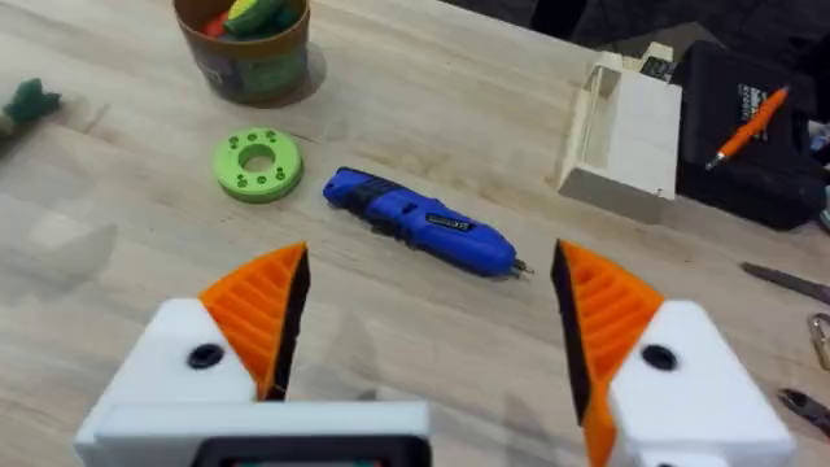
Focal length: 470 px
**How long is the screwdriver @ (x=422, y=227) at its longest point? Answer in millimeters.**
Best guess, 222 mm.

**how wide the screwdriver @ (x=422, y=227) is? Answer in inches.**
Something like 2.1 in.

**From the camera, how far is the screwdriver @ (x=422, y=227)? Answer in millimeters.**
464 mm.

